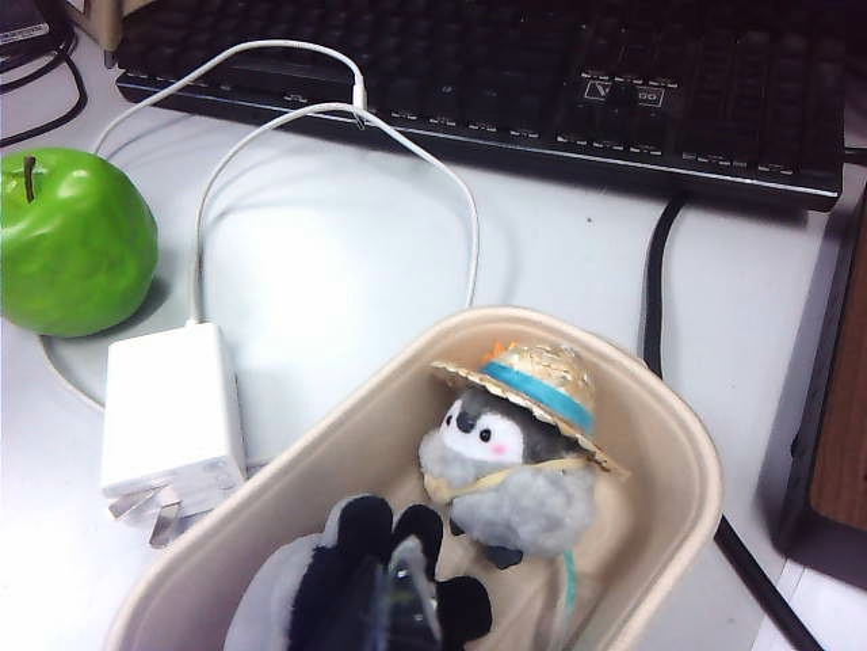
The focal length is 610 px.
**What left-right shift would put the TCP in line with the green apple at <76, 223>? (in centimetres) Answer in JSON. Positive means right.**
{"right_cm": -14.0}

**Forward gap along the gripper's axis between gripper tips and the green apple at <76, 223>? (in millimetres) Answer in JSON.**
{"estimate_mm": 166}

